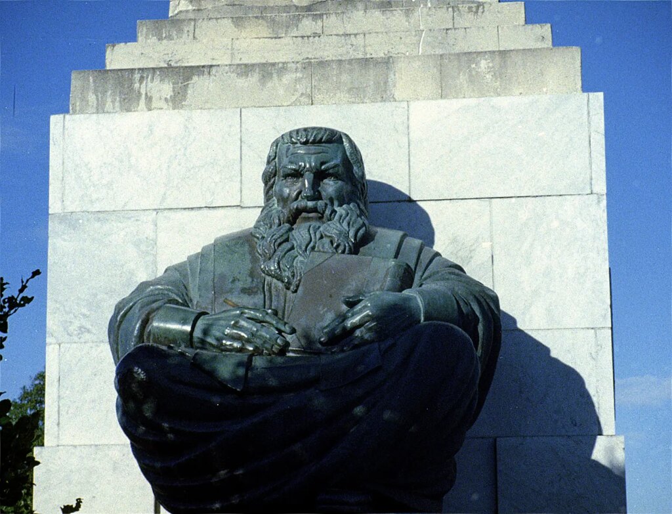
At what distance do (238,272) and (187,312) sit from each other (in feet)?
2.49

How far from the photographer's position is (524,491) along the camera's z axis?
857 centimetres

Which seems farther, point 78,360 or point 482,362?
point 78,360

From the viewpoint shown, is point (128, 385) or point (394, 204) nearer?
point (128, 385)

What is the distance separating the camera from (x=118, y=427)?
354 inches

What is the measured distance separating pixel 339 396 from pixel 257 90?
11.9 feet

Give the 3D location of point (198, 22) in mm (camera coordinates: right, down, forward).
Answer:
(-1133, -1931, 10109)

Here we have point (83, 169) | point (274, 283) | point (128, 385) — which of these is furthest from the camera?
point (83, 169)

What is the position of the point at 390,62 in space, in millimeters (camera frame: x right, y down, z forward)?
(427, -1519, 9562)

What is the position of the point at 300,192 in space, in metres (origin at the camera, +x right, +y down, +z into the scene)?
(-0.24, -0.44, 8.32)

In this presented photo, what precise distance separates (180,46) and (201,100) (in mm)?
662

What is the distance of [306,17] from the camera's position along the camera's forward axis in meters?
10.1

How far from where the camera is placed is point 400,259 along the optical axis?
812 cm

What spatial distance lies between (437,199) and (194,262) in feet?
6.74

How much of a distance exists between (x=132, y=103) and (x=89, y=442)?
2.68 meters

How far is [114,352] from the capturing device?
309 inches

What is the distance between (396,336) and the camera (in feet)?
22.9

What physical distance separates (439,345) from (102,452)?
3.24m

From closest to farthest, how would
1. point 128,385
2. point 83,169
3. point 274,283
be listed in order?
point 128,385 → point 274,283 → point 83,169

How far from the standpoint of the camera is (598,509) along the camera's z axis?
8.45m

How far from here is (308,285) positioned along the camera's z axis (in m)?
7.66

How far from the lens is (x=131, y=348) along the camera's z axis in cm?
750

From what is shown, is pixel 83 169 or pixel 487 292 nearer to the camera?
pixel 487 292
